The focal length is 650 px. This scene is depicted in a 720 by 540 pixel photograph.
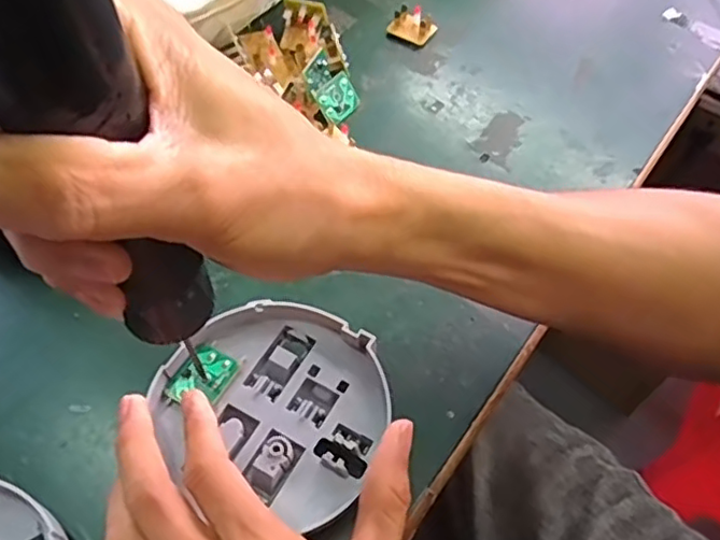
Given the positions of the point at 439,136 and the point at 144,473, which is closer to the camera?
the point at 144,473

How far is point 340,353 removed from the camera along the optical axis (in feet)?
1.010

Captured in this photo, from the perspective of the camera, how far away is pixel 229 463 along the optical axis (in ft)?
0.839

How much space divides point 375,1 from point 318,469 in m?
0.353

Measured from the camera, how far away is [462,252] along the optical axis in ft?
0.751

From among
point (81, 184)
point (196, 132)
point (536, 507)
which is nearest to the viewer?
point (81, 184)

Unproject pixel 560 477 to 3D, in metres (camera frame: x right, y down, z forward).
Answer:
(0.165, 0.171, 0.531)

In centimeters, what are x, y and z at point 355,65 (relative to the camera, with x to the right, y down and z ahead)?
(-0.3, -14.0, 44.6)

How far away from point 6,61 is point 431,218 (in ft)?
0.415

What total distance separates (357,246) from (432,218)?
2.8cm

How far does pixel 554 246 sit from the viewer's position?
23.6 centimetres

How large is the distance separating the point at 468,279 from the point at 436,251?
2.2 centimetres

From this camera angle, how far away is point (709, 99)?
762 millimetres

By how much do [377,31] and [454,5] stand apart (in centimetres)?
6.6

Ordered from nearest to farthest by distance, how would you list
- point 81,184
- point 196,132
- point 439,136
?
1. point 81,184
2. point 196,132
3. point 439,136

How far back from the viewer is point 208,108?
0.556ft

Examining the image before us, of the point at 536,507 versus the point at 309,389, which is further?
the point at 536,507

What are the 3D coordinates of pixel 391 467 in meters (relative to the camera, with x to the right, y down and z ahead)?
(0.013, 0.080, 0.262)

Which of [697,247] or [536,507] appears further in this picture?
[536,507]

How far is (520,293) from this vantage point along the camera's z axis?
245 mm

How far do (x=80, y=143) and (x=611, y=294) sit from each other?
192mm

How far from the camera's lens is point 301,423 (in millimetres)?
291

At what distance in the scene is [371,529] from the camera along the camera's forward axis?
0.253 metres
